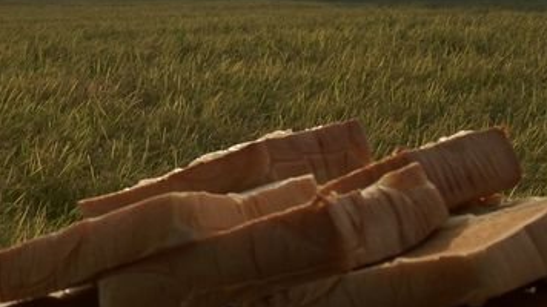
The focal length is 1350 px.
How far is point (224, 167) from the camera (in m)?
0.536
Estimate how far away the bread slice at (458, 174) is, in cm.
52.8
